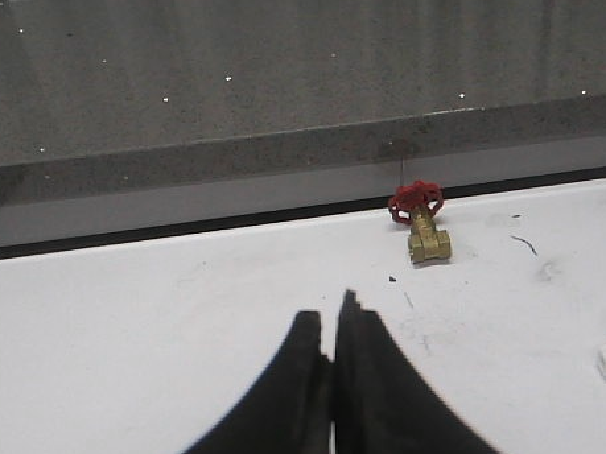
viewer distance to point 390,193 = 25.1 inches
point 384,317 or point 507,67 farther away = point 507,67
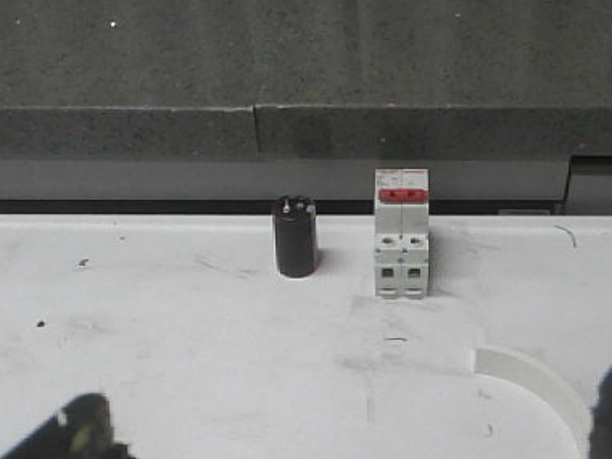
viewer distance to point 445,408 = 17.8 inches
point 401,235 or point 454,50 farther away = point 454,50
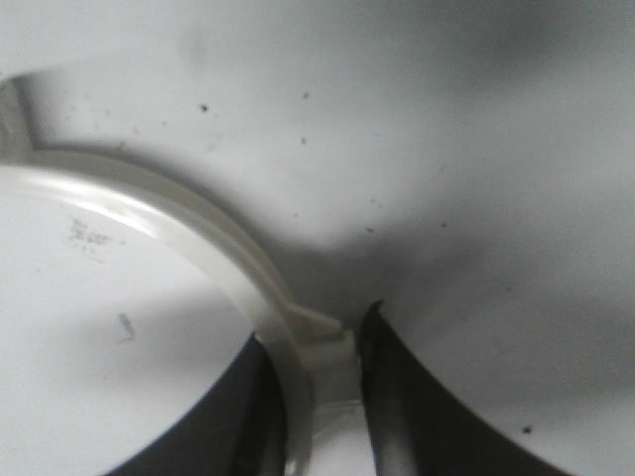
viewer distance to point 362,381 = 4.5 inches
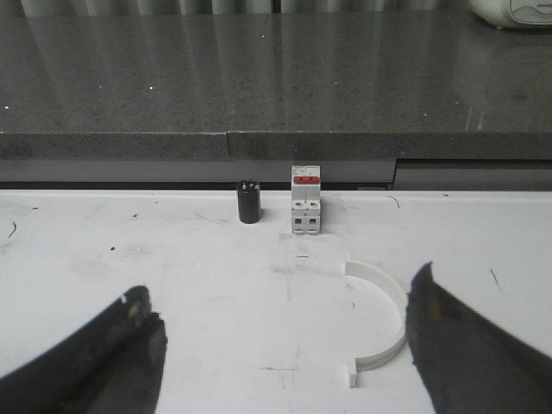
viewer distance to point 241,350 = 15.9 inches
